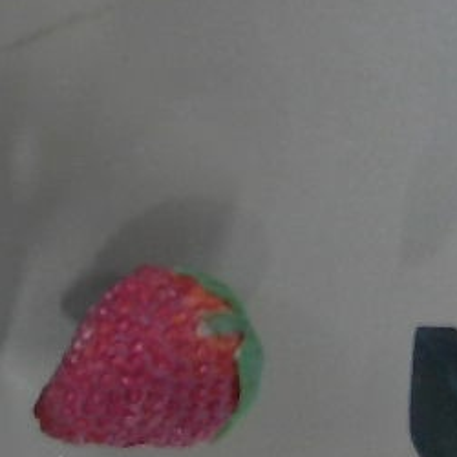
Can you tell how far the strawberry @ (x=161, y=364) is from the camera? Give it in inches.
~5.4 inches

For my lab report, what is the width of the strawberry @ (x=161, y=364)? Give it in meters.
~0.032 meters

